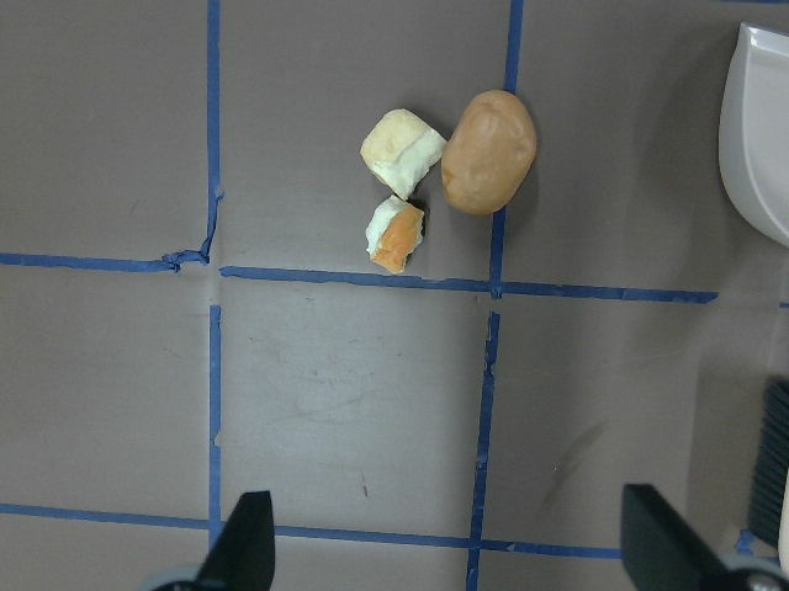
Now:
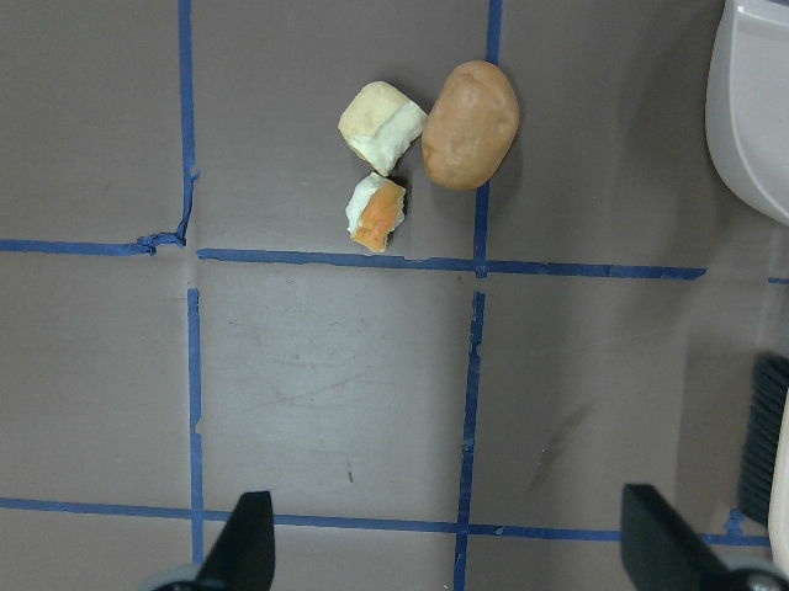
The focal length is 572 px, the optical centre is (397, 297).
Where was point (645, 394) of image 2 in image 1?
[656, 415]
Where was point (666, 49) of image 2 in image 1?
[680, 79]
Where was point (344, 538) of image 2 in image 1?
[358, 552]
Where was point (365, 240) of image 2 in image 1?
[384, 261]
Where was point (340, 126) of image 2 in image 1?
[362, 151]
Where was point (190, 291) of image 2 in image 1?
[212, 307]
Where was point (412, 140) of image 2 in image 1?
[431, 166]
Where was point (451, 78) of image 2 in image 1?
[471, 107]
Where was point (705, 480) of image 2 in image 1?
[715, 501]
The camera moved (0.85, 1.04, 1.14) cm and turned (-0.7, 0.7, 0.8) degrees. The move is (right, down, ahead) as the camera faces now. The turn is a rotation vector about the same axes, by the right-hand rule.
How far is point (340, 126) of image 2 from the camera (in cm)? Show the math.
In image 1: (362, 151)
Lens distortion: small
With the camera's turn undone = (362, 151) rotated by (0.7, -0.7, -0.8) degrees = (353, 144)
Shift in y = 144 - 126 = 18 px
Pixels from centre = 144 - 297 = -153 px
Depth = (focal length * move down - pixels from centre * move ahead) / shift = (572 * 1.04 - (-153) * 1.14) / 18 = (594.88 - (-174.42)) / 18 = 769.3 / 18 = 42.7 cm
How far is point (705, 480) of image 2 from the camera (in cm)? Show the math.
In image 1: (715, 501)
Lens distortion: small
With the camera's turn undone = (715, 501) rotated by (0.7, -0.7, -0.8) degrees = (707, 487)
Shift in y = 487 - 480 = 7 px, too small to triangulate
Depth by eye ~ 50.0 cm
